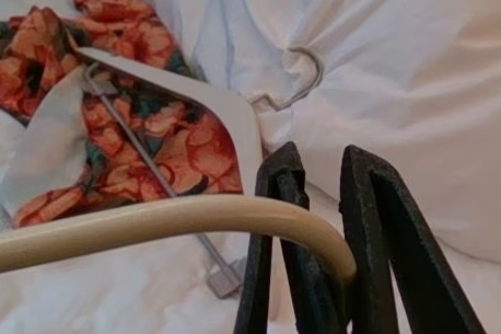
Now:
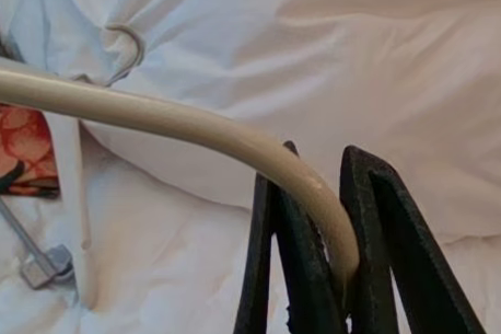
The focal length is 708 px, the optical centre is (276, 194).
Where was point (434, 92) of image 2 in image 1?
out of view
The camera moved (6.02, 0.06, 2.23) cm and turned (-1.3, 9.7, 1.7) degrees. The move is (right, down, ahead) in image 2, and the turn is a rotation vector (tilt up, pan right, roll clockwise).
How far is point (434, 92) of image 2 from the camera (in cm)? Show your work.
Match in image 1: out of view, so can't triangulate
Depth ≈ 84.2 cm
